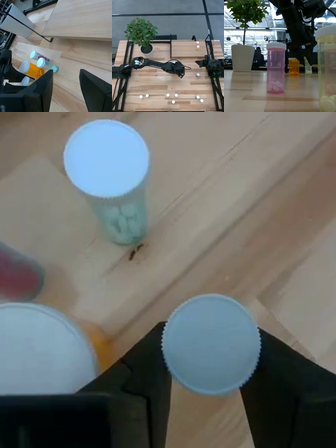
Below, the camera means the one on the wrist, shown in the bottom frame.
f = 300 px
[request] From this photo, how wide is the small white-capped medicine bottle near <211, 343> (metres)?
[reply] 0.026m
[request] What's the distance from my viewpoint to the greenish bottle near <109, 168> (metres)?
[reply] 0.089m
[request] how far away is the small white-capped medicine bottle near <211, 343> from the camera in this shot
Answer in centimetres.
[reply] 7.9cm
